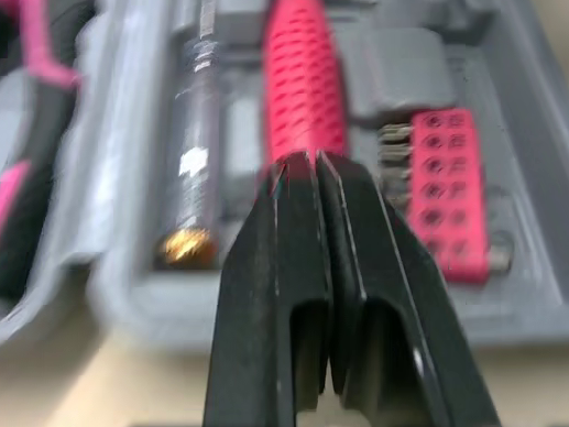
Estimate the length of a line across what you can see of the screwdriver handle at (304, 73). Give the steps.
Real span ~ 2.3 cm
Edge pixels: (263, 76), (340, 71)
Span in the image = sqrt((340 - 263)**2 + (76 - 71)**2) = 77 px
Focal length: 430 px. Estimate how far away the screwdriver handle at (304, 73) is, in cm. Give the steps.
Depth = focal length * real span / span in the image = 430 * 2.3 / 77 = 12.8 cm
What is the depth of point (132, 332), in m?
0.084
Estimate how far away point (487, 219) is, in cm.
11.5
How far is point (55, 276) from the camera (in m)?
0.091
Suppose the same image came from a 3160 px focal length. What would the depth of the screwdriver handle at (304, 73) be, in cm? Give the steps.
Depth = focal length * real span / span in the image = 3160 * 2.3 / 77 = 94.4 cm
